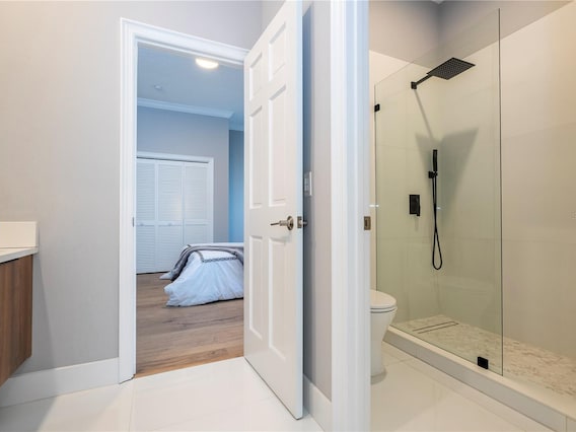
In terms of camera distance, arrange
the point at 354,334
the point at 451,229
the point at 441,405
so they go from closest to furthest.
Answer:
the point at 354,334 → the point at 441,405 → the point at 451,229

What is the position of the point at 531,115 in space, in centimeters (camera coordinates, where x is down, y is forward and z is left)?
(-70, 213, -170)

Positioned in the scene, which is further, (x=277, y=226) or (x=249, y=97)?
(x=249, y=97)

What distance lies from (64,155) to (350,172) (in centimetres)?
153

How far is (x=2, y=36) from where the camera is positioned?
1516 millimetres

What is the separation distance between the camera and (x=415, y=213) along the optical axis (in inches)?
98.5

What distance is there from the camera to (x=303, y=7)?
1.57 meters

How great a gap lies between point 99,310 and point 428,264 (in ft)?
7.83

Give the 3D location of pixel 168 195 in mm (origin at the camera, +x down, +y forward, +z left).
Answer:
(-358, 5160, 2051)

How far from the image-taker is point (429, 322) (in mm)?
2383

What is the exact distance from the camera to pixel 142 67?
3587mm

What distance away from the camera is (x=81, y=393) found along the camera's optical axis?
1.59m

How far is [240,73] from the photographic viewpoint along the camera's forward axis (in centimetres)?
386

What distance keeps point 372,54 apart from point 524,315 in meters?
2.22

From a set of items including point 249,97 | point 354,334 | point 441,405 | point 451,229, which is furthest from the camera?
point 451,229

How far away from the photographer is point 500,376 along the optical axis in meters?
1.57

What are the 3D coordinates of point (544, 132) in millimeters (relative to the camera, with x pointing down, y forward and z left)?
(-567, 2067, -1733)

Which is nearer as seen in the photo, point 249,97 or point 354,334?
point 354,334

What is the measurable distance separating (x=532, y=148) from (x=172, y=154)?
4.76 m

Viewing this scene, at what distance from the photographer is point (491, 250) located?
221 centimetres

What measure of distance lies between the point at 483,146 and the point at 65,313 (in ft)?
9.61

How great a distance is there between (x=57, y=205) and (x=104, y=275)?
45 centimetres
